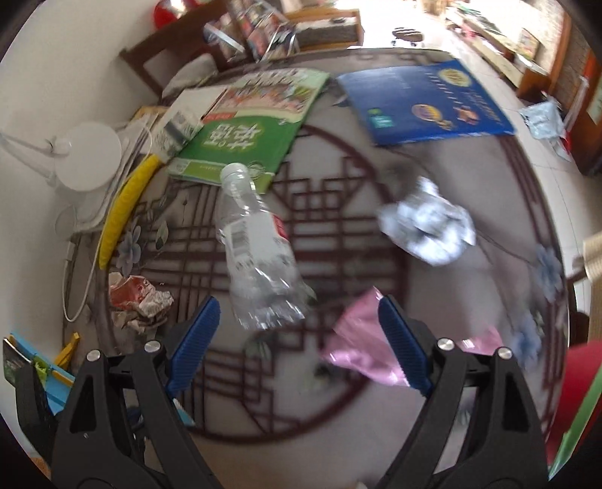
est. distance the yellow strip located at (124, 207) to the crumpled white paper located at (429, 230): 16.3 inches
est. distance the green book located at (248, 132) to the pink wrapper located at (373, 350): 11.8 inches
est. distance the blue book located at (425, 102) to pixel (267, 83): 10.3 inches
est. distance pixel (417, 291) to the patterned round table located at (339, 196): 4.9 inches
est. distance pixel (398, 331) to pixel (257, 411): 6.9 inches
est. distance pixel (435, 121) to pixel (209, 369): 15.9 inches
